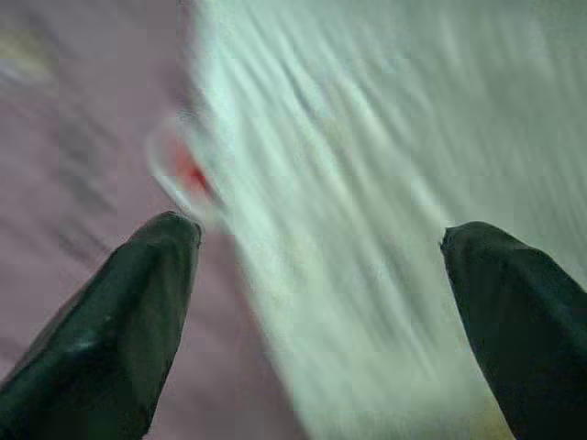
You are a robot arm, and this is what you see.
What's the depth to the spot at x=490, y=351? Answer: 81 mm
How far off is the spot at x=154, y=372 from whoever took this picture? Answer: 71 mm
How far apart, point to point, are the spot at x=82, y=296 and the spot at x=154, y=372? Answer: 20 mm
